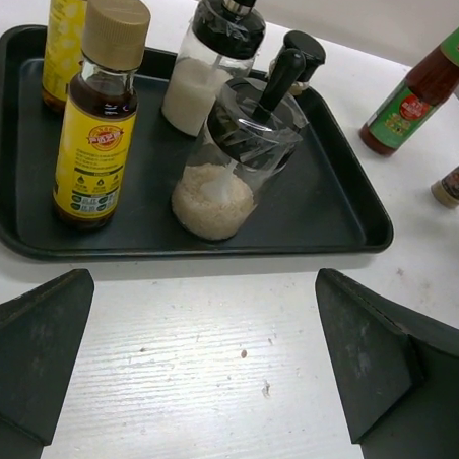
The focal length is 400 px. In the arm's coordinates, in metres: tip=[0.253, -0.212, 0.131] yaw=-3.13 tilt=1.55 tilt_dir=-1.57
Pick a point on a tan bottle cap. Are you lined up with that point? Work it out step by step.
Tan bottle cap: at (117, 17)
Where the gripper would land if lowered straight down: (128, 377)
Error right in the image ≈ -0.055 m
Error up in the image ≈ 0.100 m
Image right, in the arm's axes = (cos(yaw), sin(yaw)) = (cos(-3.13), sin(-3.13)) = (-1.000, -0.012)
Image up, in the arm's axes = (-sin(yaw), cos(yaw)) = (0.012, -1.000)
Move = error right × image right + error up × image up = -0.055 × (-1.000, -0.012) + 0.100 × (0.012, -1.000) = (0.056, -0.099) m
Goal = tip + move = (0.253, -0.212) + (0.056, -0.099) = (0.309, -0.311) m
Length of the move = √(0.056² + (-0.099)²) = 0.114 m
Lined up (within 0.02 m)? 0.114 ≥ 0.02, so no
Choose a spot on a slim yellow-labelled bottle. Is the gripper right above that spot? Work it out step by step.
Slim yellow-labelled bottle: at (102, 101)
Where the gripper would land if lowered straight down: (128, 377)
Error right in the image ≈ -0.053 m
Error up in the image ≈ 0.100 m
Image right, in the arm's axes = (cos(yaw), sin(yaw)) = (cos(-3.13), sin(-3.13)) = (-1.000, -0.012)
Image up, in the arm's axes = (-sin(yaw), cos(yaw)) = (0.012, -1.000)
Move = error right × image right + error up × image up = -0.053 × (-1.000, -0.012) + 0.100 × (0.012, -1.000) = (0.054, -0.099) m
Goal = tip + move = (0.253, -0.212) + (0.054, -0.099) = (0.307, -0.311) m
Length of the move = √(0.054² + (-0.099)²) = 0.113 m
Lined up (within 0.02 m)? 0.113 ≥ 0.02, so no
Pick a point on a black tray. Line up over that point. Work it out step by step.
Black tray: at (322, 208)
Where the gripper would land if lowered straight down: (128, 377)
Error right in the image ≈ 0.167 m
Error up in the image ≈ 0.183 m
Image right, in the arm's axes = (cos(yaw), sin(yaw)) = (cos(-3.13), sin(-3.13)) = (-1.000, -0.012)
Image up, in the arm's axes = (-sin(yaw), cos(yaw)) = (0.012, -1.000)
Move = error right × image right + error up × image up = 0.167 × (-1.000, -0.012) + 0.183 × (0.012, -1.000) = (-0.165, -0.185) m
Goal = tip + move = (0.253, -0.212) + (-0.165, -0.185) = (0.088, -0.397) m
Length of the move = √((-0.165)² + (-0.185)²) = 0.248 m
Lined up already (within 0.02 m)? 0.248 ≥ 0.02, so no
